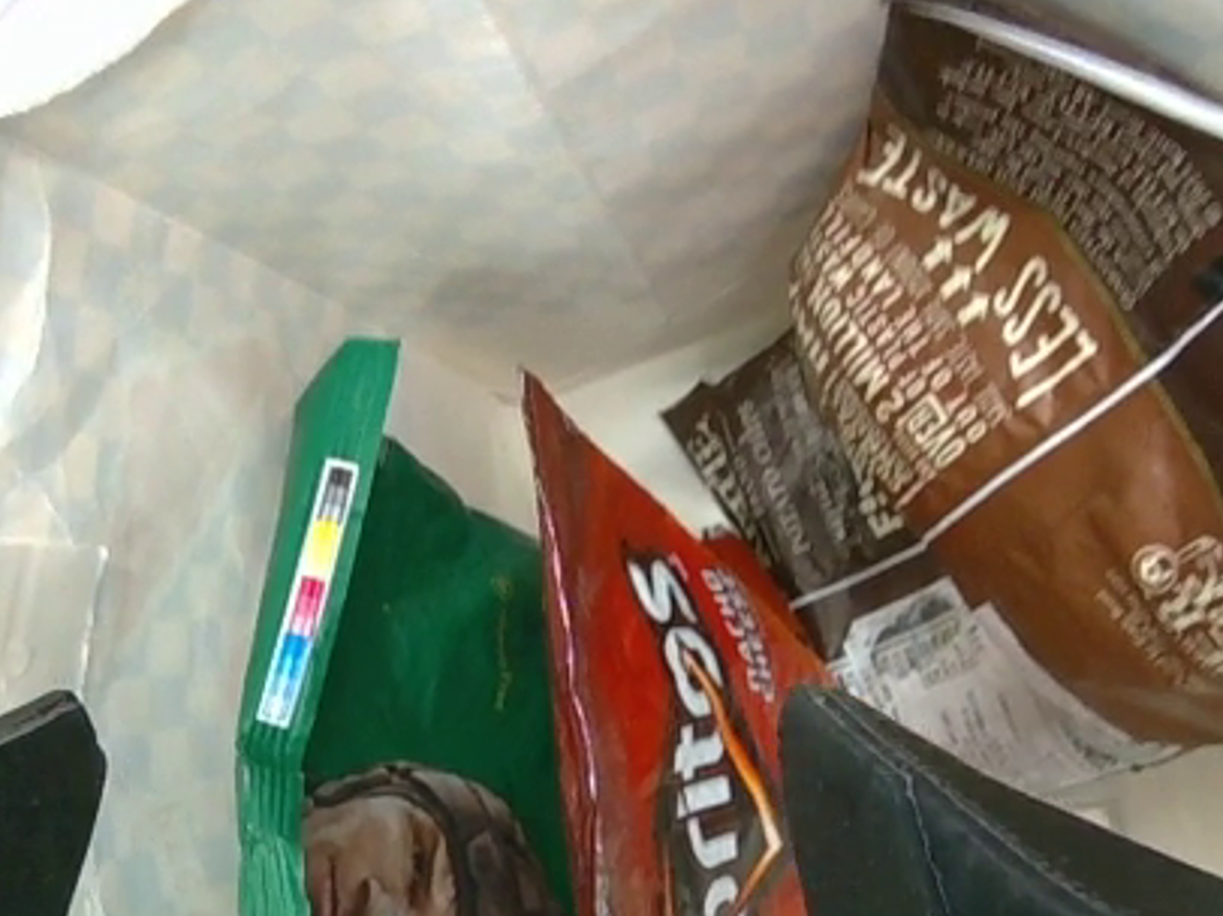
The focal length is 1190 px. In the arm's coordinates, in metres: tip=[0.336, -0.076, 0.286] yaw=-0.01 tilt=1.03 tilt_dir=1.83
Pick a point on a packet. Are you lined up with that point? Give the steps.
Packet: pixel (679, 655)
Spot straight below the gripper: (660, 700)
Error right in the image ≈ 0.000 m
Error up in the image ≈ 0.010 m
Image right, in the arm's axes = (cos(yaw), sin(yaw)) = (cos(-0.01), sin(-0.01)) = (1.000, -0.010)
Image up, in the arm's axes = (-sin(yaw), cos(yaw)) = (0.010, 1.000)
Move = error right * image right + error up * image up = 0.000 * (1.000, -0.010) + 0.010 * (0.010, 1.000) = (0.000, 0.010) m
Target = tip + move = (0.336, -0.076) + (0.000, 0.010) = (0.336, -0.066) m
Distance to move = sqrt(0.000^2 + 0.010^2) = 0.010 m
Lined up (within 0.02 m)? 0.010 < 0.02, so yes
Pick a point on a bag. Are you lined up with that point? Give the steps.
Bag: pixel (531, 116)
Spot straight below the gripper: (660, 700)
Error right in the image ≈ -0.009 m
Error up in the image ≈ 0.108 m
Image right, in the arm's axes = (cos(yaw), sin(yaw)) = (cos(-0.01), sin(-0.01)) = (1.000, -0.010)
Image up, in the arm's axes = (-sin(yaw), cos(yaw)) = (0.010, 1.000)
Move = error right * image right + error up * image up = -0.009 * (1.000, -0.010) + 0.108 * (0.010, 1.000) = (-0.008, 0.108) m
Target = tip + move = (0.336, -0.076) + (-0.008, 0.108) = (0.328, 0.032) m
Distance to move = sqrt((-0.008)^2 + 0.108^2) = 0.108 m
Lined up (within 0.02 m)? 0.108 >= 0.02, so no
